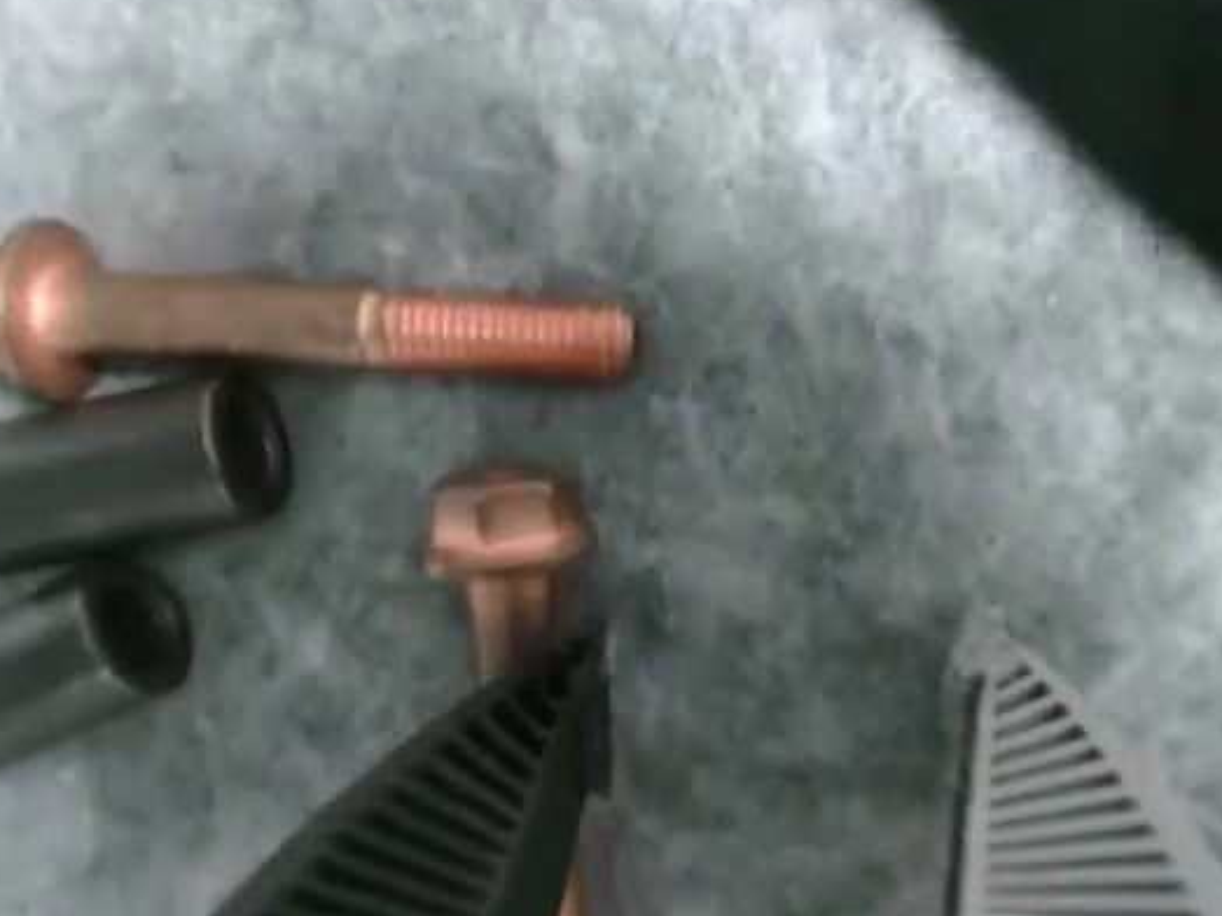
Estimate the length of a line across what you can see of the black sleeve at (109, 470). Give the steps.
Real size ≈ 1.6 cm
Opposite edges: (96, 400), (125, 547)
Apparent size = √((125 − 96)² + (547 − 400)²) = 150 px
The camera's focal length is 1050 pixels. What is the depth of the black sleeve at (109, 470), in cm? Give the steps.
Distance from the camera = focal length × real size / apparent size = 1050 × 1.6 / 150 = 11.2 cm
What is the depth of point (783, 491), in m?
0.117
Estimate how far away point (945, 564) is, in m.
0.116
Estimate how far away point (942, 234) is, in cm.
11.1
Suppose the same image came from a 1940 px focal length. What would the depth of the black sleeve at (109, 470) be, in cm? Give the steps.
Distance from the camera = focal length × real size / apparent size = 1940 × 1.6 / 150 = 20.7 cm
